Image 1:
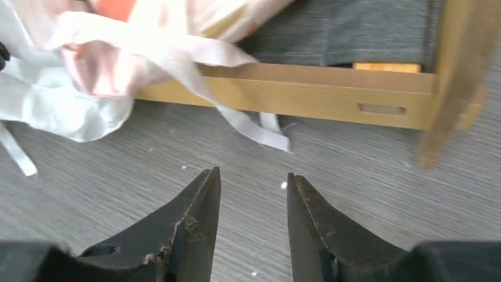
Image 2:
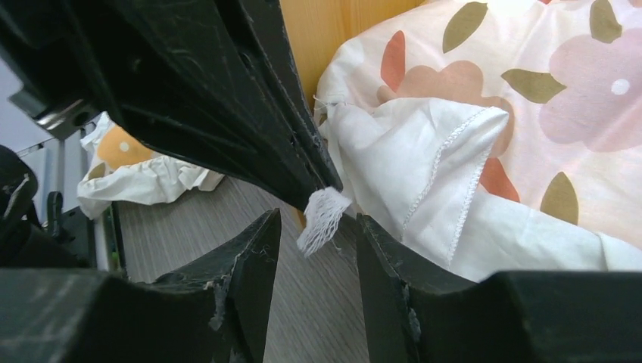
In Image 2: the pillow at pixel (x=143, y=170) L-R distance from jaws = 0.18 m left
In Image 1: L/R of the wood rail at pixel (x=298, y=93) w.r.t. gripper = Right
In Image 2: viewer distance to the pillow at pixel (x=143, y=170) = 0.33 m
